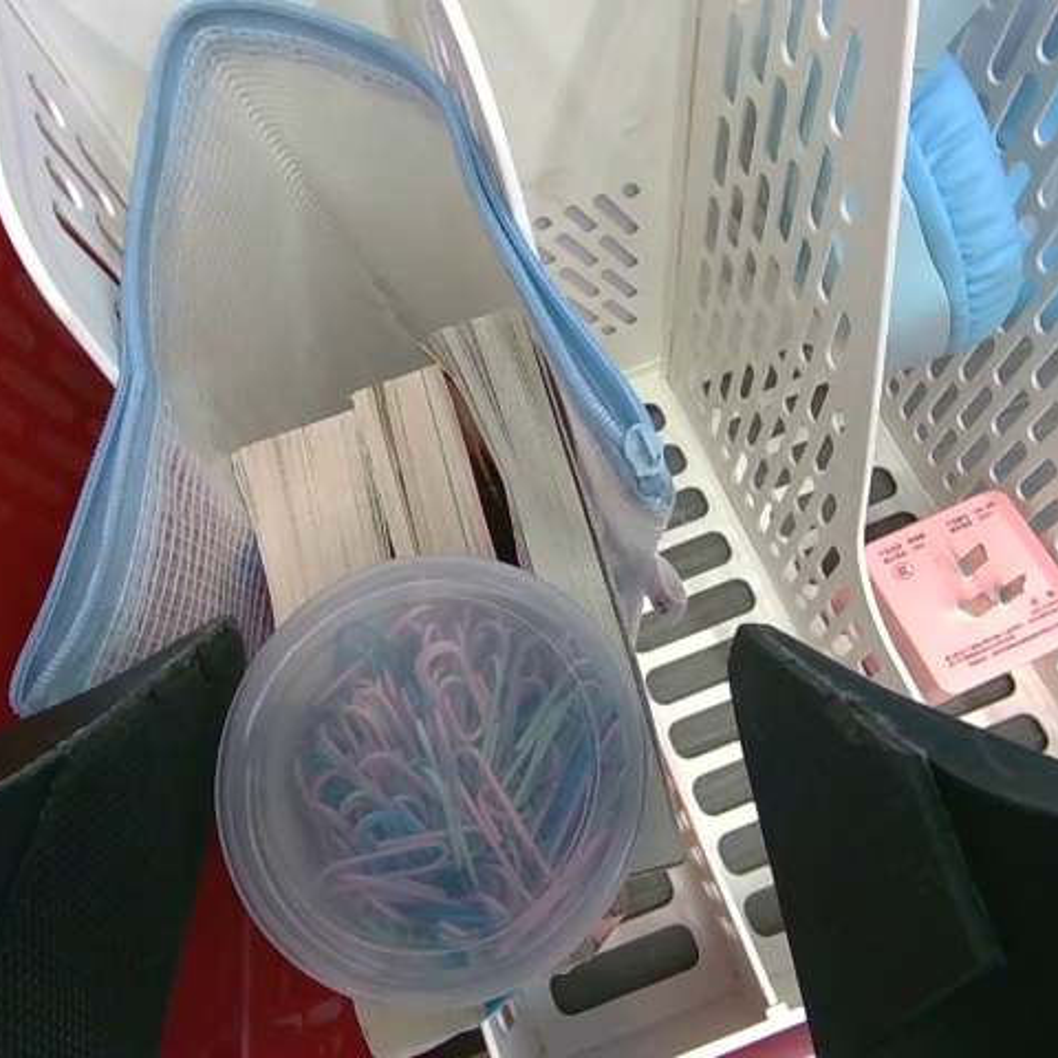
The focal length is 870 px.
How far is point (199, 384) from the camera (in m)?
0.186
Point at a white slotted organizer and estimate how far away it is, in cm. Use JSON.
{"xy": [706, 144], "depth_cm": 26.4}
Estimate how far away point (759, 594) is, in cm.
37.3
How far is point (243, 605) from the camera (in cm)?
18.6
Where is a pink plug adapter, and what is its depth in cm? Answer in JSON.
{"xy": [977, 596], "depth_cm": 29.9}
